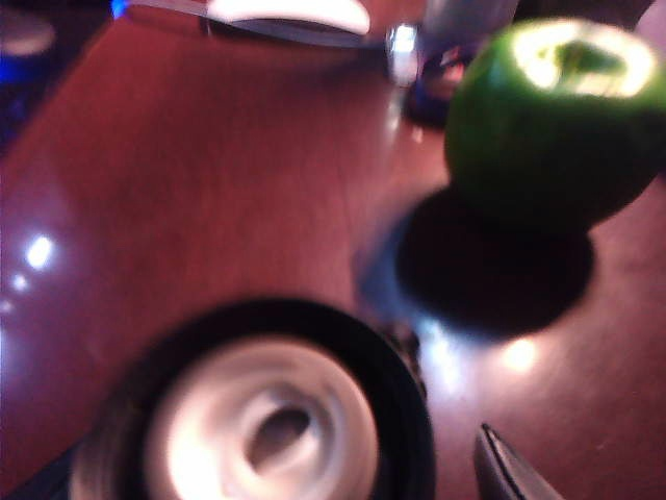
Operator: hey which is further back, the black thermos bottle cap @ (x=261, y=418) or the glossy worktop @ (x=188, y=177)
Robot: The glossy worktop.
Operator: Give the depth of pixel (x=617, y=261) relative to the camera. Use inches.
Robot: Roughly 7.6 in.
Operator: Estimate, in the real 3D scene, the distance from the black thermos bottle cap @ (x=261, y=418) to the glossy worktop @ (x=188, y=177). Use inches.
Robot: Roughly 5.4 in.
Operator: Which of pixel (x=590, y=69) and pixel (x=614, y=410) is at the front, depth-wise?
Robot: Pixel (x=614, y=410).
